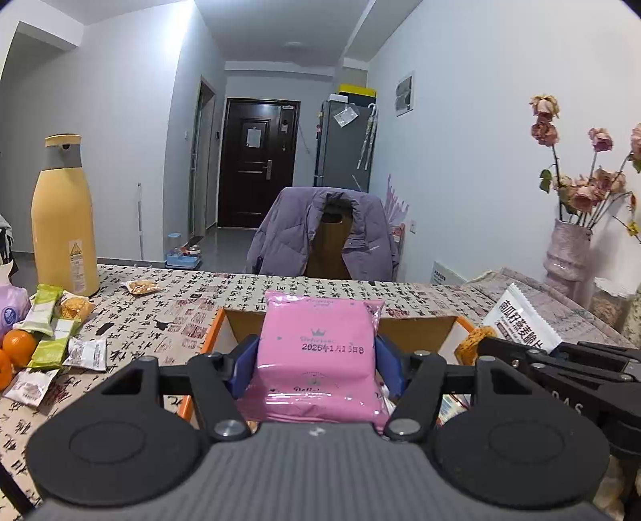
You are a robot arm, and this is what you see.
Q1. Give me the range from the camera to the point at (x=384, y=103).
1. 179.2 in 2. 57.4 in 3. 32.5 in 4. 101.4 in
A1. 4

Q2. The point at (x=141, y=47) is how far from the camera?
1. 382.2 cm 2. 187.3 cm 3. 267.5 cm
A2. 2

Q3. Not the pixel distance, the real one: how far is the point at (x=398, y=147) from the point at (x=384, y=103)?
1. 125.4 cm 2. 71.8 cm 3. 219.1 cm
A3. 2

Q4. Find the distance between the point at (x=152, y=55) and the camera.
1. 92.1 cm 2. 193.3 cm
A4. 2

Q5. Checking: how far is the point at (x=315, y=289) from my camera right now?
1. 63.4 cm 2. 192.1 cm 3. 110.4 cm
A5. 1

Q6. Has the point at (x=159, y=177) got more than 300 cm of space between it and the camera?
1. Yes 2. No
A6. 2

